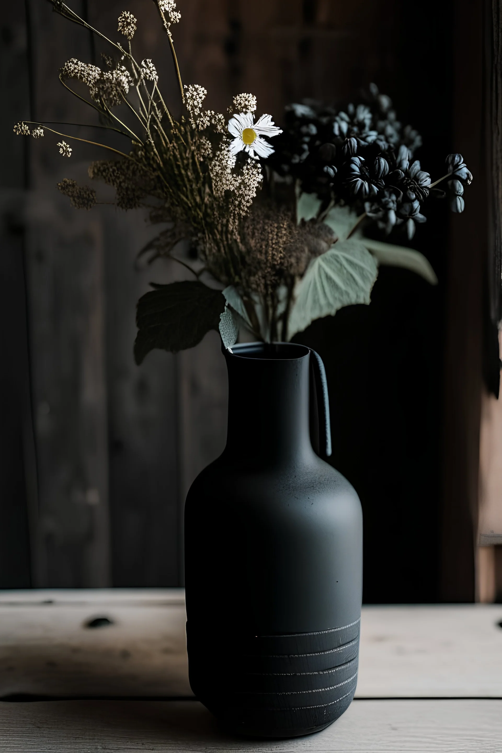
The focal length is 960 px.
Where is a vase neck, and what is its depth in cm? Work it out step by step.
Pixel: (269, 405)
Opposite edges: (267, 346), (269, 464)
Apparent size = √((269 - 267)² + (464 - 346)²) = 118 px
Real size ≈ 8.1 cm
Distance = focal length · real size / apparent size = 960 · 8.1 / 118 = 65.9 cm
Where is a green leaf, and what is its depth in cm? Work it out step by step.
Pixel: (333, 284)
Opposite edges: (287, 329), (368, 251)
Apparent size = √((368 - 287)² + (329 - 251)²) = 112 px
Real size ≈ 8.4 cm
Distance = focal length · real size / apparent size = 960 · 8.4 / 112 = 72.0 cm
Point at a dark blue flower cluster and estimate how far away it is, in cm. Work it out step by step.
Pixel: (363, 161)
Opposite edges: (285, 129), (463, 202)
Apparent size = √((463 - 285)² + (202 - 129)²) = 192 px
Real size ≈ 13.8 cm
Distance = focal length · real size / apparent size = 960 · 13.8 / 192 = 69.0 cm
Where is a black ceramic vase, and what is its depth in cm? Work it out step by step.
Pixel: (272, 557)
Opposite edges: (272, 735), (275, 343)
Apparent size = √((275 - 272)² + (735 - 343)²) = 392 px
Real size ≈ 26.7 cm
Distance = focal length · real size / apparent size = 960 · 26.7 / 392 = 65.4 cm
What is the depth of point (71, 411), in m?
0.916
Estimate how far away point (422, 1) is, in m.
0.859
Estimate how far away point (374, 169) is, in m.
0.663
